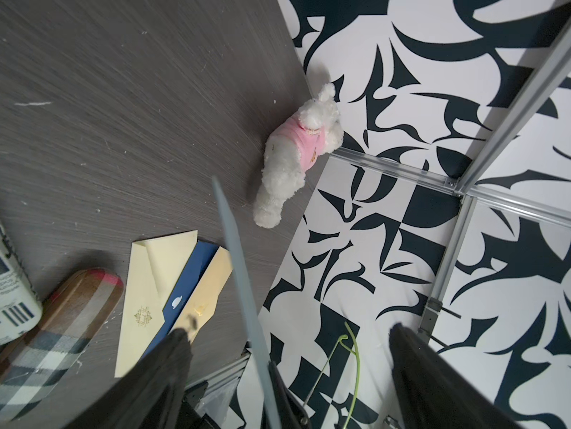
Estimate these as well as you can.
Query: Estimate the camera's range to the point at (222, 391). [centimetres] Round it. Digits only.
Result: 74
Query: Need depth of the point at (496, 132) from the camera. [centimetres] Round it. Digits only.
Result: 45
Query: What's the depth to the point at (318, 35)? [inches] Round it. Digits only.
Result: 18
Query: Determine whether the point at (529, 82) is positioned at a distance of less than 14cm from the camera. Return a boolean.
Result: False
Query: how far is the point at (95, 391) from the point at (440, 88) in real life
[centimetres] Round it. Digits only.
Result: 75
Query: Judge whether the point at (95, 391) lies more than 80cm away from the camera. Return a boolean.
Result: False
